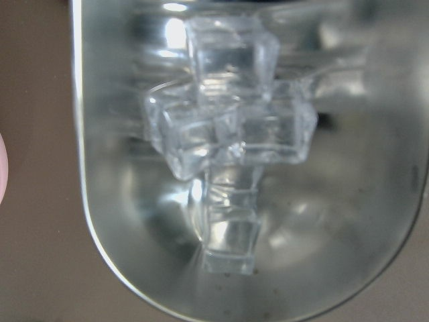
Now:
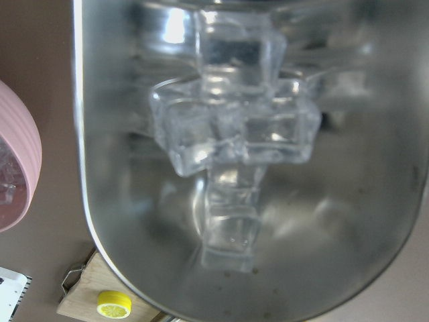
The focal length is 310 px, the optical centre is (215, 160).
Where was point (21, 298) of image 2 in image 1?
out of view
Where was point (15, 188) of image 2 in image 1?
out of view
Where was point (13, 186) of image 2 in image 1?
out of view
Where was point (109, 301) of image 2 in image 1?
out of view
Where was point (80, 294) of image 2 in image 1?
out of view
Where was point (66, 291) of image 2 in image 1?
out of view
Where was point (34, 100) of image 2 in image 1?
[13, 130]
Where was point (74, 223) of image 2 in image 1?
[17, 295]
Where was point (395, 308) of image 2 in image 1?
out of view
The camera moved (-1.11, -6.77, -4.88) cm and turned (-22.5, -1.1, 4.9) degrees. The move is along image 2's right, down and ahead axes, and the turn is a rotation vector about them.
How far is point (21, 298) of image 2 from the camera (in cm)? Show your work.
Same point in image 1: out of view, so can't triangulate
Depth ≈ 59.4 cm
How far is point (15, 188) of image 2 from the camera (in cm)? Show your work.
Same point in image 1: out of view, so can't triangulate
Depth ≈ 33.2 cm
